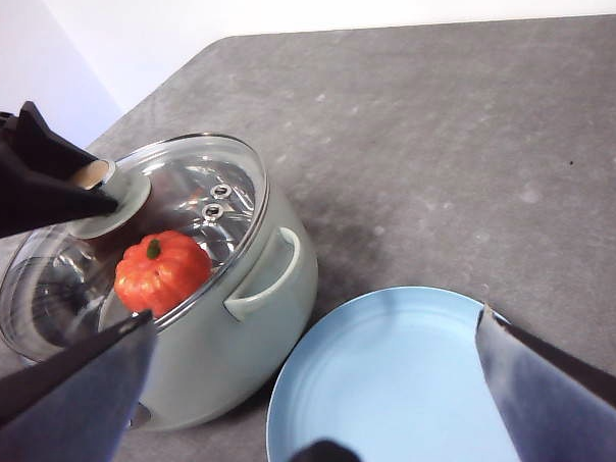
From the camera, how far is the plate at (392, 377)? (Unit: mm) 359 mm
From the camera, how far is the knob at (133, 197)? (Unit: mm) 366 mm
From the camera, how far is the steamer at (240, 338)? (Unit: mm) 332 mm
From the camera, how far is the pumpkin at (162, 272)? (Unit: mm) 389 mm
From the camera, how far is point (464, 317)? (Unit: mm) 356 mm
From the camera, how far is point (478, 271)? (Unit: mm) 397 mm
